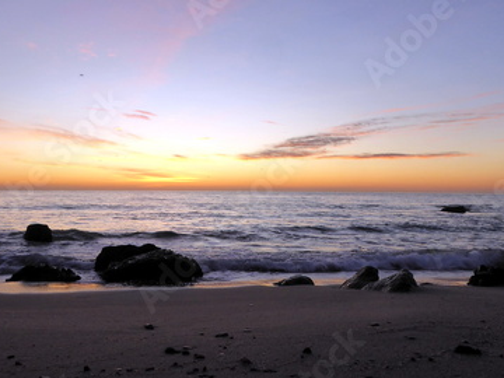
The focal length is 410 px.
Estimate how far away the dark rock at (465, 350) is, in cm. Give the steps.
Endpoints: (453, 348), (482, 351)
True span: about 29.5 cm
Apparent span = sqrt((482 - 453)^2 + (351 - 348)^2) = 29 px
Distance = focal length * true span / apparent span = 410 * 29.5 / 29 = 417.1 cm
